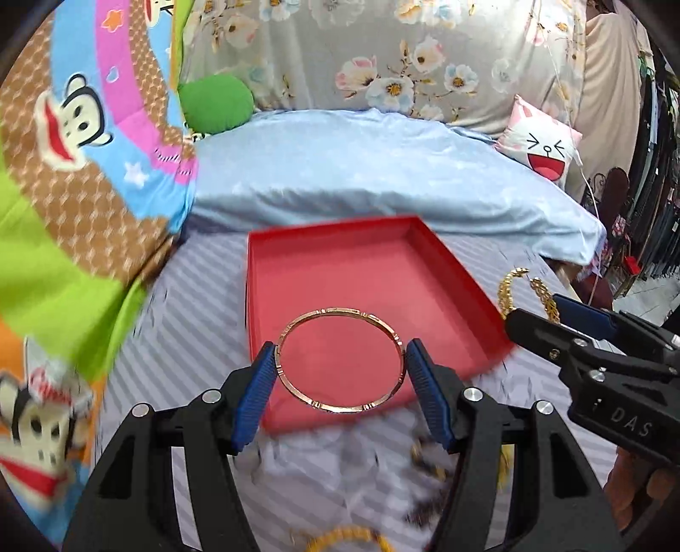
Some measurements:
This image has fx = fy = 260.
Q: How much distance separates the camera from the surface at [199, 343]? Use centimetres. Leave out the unit.
A: 24.8
Q: How much distance separates the camera from the surface at [436, 461]? Use centimetres. Leave out the unit.
A: 17.1
Q: How much distance separates the camera from the surface at [322, 125]? Use centimetres. Leave out the unit.
A: 83.9
Q: How much distance separates the camera from the surface at [257, 457]? Use centimetres. Leave out the unit.
A: 17.1
Q: How much distance separates the camera from the surface at [372, 398]? Use centimetres. Leave out the unit.
A: 21.9
Q: How much distance separates the camera from the surface at [388, 414]? Use centimetres. Leave out the unit.
A: 20.7
Q: What's the depth of the surface at [365, 381] in this frame? Use centimetres. Leave out the unit.
A: 23.1
Q: How long would a straight line from the surface at [436, 461] to the surface at [372, 398] be? Use centimetres. Leave out the unit.
A: 8.6
